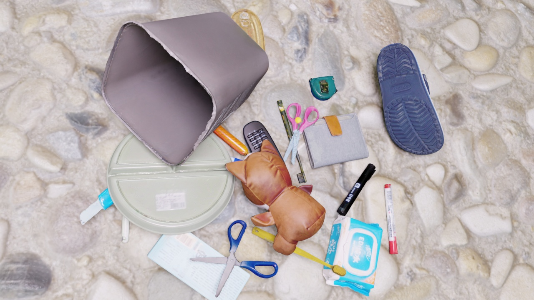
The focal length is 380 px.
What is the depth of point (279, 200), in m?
0.646
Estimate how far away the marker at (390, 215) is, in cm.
80.2
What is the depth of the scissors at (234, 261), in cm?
67.8
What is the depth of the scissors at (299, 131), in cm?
78.9
